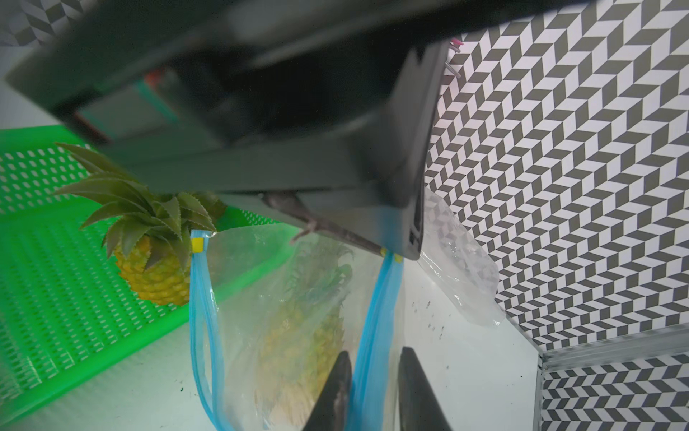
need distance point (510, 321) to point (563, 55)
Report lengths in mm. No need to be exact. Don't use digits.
Five hundred thirty millimetres.
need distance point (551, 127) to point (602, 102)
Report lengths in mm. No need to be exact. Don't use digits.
Sixty-six millimetres.
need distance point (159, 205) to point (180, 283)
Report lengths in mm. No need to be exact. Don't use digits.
Ninety-eight millimetres.
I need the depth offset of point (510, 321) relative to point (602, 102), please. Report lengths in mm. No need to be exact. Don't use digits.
Two hundred thirty-four millimetres.
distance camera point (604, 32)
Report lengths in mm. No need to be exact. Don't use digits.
Three hundred thirty-seven millimetres.
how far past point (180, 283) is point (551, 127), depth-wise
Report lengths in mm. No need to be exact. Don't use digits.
One hundred sixty millimetres.
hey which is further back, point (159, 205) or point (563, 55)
Point (563, 55).
